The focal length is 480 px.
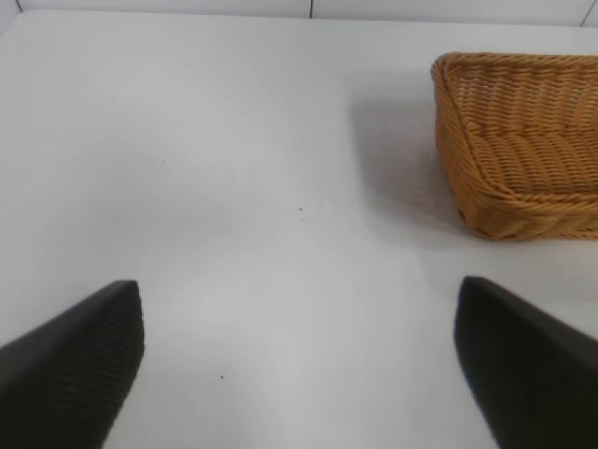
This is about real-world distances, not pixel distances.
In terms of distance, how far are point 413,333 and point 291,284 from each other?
106 mm

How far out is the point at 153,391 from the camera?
13.49 inches

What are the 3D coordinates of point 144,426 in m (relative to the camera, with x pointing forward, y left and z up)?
(0.328, 0.108, -0.145)

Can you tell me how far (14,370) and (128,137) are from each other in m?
0.46

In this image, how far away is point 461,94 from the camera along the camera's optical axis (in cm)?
51.5

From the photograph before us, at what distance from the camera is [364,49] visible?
2.037 ft

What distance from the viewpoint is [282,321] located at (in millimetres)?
383

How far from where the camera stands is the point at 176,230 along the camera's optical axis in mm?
430

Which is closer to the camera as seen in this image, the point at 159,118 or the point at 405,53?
the point at 159,118

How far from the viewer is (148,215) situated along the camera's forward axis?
1.436 ft

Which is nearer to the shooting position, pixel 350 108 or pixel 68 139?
pixel 68 139

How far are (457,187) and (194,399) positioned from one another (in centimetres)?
28.7

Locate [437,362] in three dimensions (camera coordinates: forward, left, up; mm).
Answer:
(372, -102, -115)

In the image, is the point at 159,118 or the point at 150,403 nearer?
the point at 150,403

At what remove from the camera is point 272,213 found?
44.9 centimetres

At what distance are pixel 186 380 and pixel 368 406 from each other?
5.20 inches

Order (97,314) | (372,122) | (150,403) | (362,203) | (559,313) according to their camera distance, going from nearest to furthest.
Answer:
1. (97,314)
2. (150,403)
3. (559,313)
4. (362,203)
5. (372,122)

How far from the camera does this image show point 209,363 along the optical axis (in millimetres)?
358

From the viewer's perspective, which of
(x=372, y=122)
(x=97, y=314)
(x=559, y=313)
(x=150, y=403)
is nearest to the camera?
(x=97, y=314)

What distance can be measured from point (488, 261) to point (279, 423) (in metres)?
0.23

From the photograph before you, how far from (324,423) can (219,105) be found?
349mm

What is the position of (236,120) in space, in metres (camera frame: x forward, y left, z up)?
(0.524, 0.074, 0.099)

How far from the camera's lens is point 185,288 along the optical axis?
0.40m
